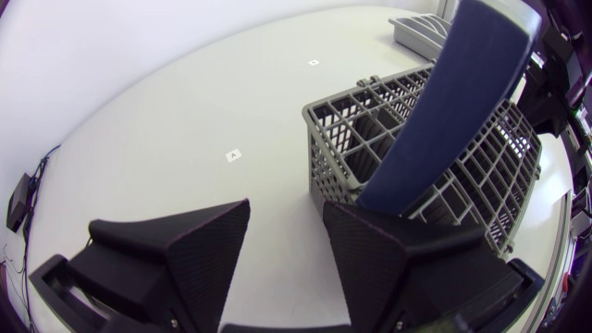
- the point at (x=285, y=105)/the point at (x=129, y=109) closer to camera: The point at (x=285, y=105)
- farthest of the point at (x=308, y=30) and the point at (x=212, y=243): The point at (x=308, y=30)
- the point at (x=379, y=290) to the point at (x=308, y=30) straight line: 53.8 centimetres
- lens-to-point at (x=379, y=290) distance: 4.6 centimetres
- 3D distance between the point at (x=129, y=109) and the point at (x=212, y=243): 44.3 centimetres
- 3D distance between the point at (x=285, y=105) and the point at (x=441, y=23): 61.0 centimetres
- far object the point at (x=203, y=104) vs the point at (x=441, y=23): The point at (x=441, y=23)
